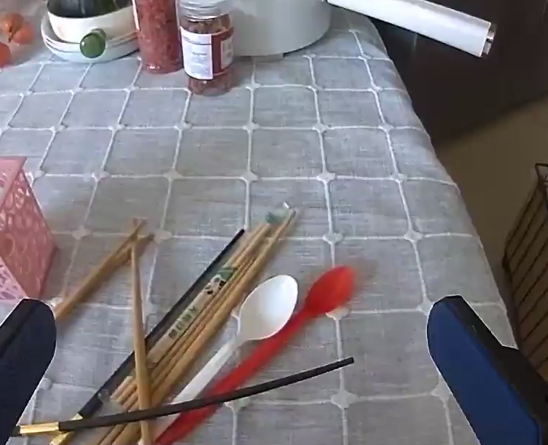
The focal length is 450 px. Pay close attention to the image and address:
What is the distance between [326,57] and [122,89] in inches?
10.18

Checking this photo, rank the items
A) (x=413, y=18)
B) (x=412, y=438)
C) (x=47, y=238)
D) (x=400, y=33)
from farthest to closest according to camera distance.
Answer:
(x=400, y=33), (x=413, y=18), (x=47, y=238), (x=412, y=438)

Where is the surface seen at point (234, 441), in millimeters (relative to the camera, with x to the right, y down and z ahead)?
(-24, 145, 270)

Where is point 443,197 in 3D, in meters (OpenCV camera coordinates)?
(0.162, -0.021, 0.407)

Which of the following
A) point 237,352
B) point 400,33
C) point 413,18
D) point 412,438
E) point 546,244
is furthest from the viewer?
point 400,33

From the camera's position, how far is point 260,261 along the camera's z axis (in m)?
0.36

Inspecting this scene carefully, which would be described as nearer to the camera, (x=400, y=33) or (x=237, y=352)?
(x=237, y=352)

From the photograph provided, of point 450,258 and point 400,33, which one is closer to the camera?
point 450,258

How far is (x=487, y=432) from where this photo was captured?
0.248 ft

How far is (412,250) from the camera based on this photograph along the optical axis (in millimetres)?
369

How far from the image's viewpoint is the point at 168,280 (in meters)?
0.35

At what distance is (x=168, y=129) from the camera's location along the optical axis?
0.46 m

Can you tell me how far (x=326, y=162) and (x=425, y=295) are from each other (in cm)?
16.4

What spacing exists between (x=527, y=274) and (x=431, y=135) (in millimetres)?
351

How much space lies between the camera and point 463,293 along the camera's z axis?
340 mm

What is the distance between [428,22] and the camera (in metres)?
0.44

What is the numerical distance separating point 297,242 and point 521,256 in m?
0.45

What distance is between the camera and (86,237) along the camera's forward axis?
0.37 meters

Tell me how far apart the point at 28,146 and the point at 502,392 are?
1.606 feet

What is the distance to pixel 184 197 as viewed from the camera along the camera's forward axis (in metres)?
0.40

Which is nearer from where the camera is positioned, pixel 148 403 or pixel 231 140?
pixel 148 403

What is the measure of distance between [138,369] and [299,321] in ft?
0.39

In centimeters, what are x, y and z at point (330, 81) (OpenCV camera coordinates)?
(6.9, -16.6, 51.5)
